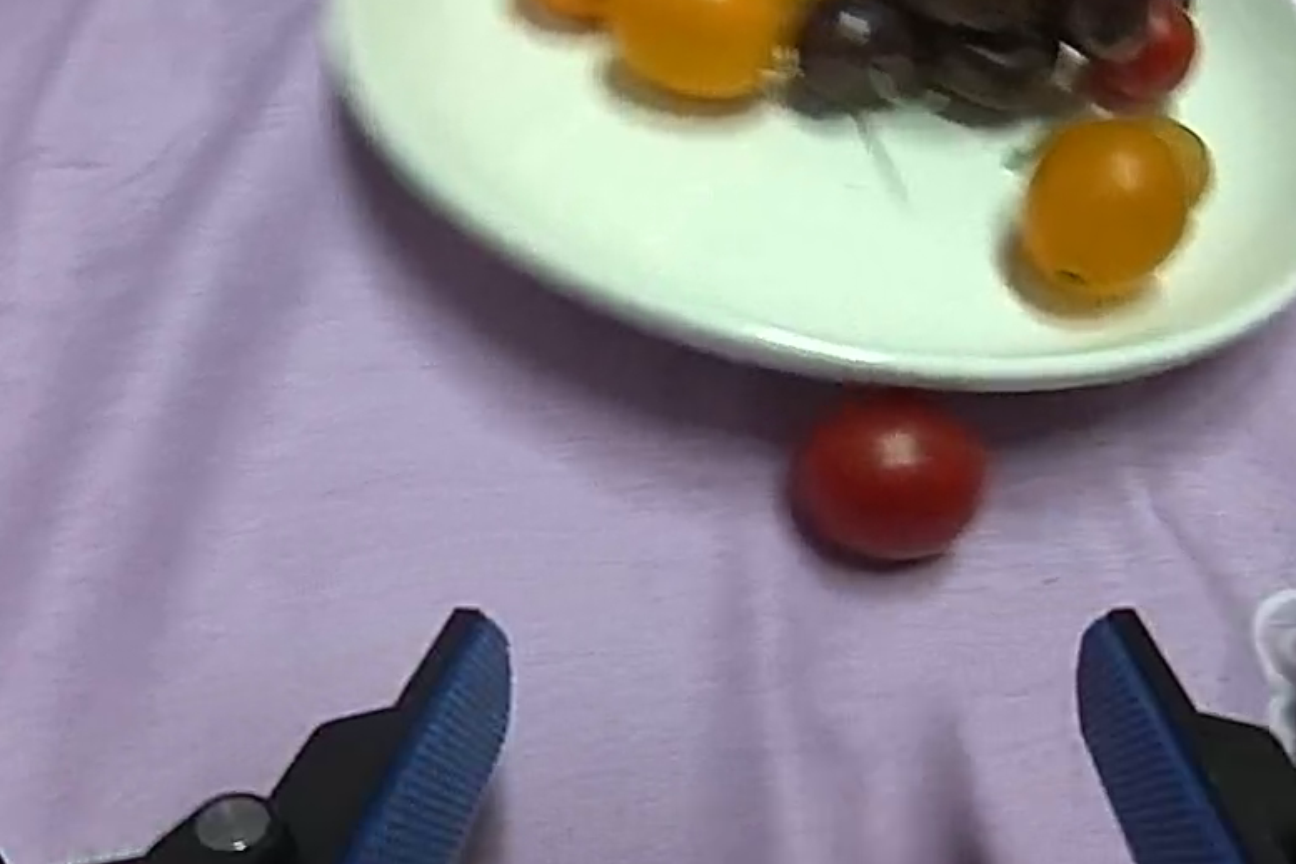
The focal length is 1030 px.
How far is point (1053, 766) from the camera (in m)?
0.16
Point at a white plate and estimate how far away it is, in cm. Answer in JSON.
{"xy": [756, 234], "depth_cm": 21.2}
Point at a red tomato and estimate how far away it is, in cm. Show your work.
Pixel: (886, 482)
Endpoints: (801, 447), (977, 506)
Apparent size = √((977 - 801)² + (506 - 447)²) = 186 px
True size ≈ 3.1 cm
Distance = focal length · true size / apparent size = 1030 · 3.1 / 186 = 17.2 cm
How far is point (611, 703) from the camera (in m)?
0.16
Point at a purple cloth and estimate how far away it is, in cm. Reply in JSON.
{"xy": [15, 422], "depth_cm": 16.3}
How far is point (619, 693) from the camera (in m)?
0.16
